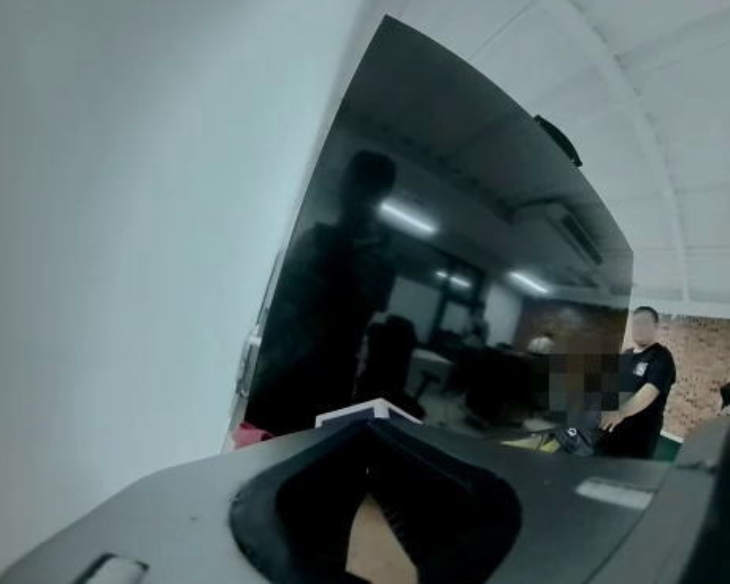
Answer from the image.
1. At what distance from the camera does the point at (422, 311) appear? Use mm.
329 millimeters
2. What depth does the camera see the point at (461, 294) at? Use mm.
351 millimeters
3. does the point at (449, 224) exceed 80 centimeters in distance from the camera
no
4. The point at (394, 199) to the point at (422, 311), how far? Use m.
0.160 meters
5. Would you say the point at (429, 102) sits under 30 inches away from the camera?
yes
